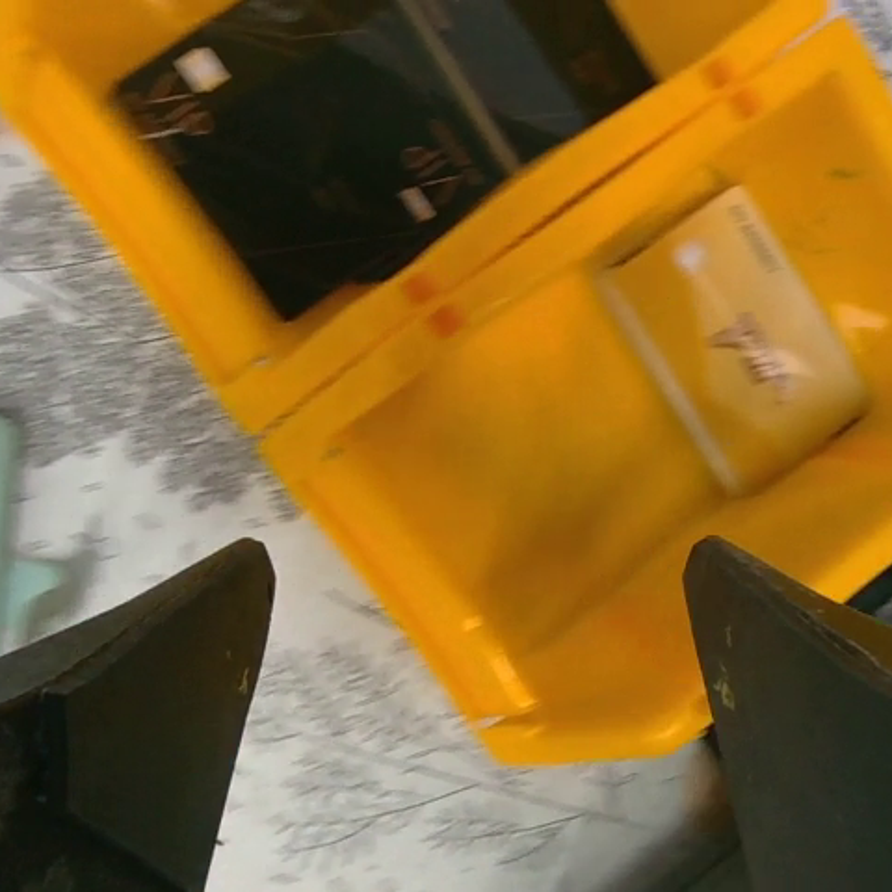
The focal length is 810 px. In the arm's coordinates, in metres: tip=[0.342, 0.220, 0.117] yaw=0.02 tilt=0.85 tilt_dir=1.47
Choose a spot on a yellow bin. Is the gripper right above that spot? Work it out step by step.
Yellow bin: at (476, 445)
Spot straight below the gripper: (432, 500)
Offset right in the picture ≈ 0.014 m
Offset up in the picture ≈ 0.018 m
Picture right, in the arm's axes = (cos(yaw), sin(yaw)) = (cos(0.02), sin(0.02)) = (1.000, 0.020)
Picture up, in the arm's axes = (-sin(yaw), cos(yaw)) = (-0.020, 1.000)
Move = offset right · picture right + offset up · picture up = 0.014 · (1.000, 0.020) + 0.018 · (-0.020, 1.000) = (0.014, 0.018) m
Target = tip + move = (0.342, 0.220) + (0.014, 0.018) = (0.356, 0.238) m
Distance to move = √(0.014² + 0.018²) = 0.023 m
Lined up (within 0.02 m)? 0.023 ≥ 0.02, so no
